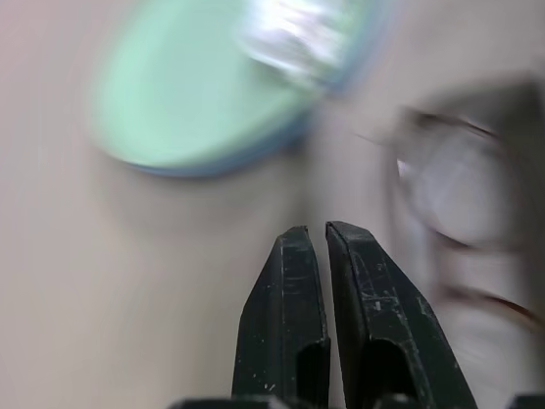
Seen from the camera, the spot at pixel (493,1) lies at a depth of 6.9 inches.
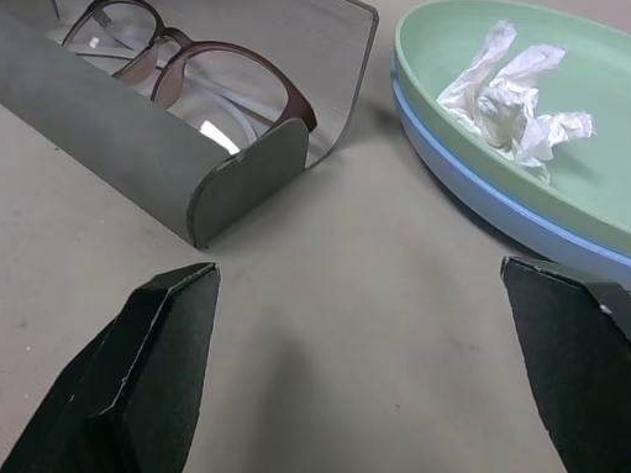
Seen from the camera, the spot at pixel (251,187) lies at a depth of 6.2 inches.
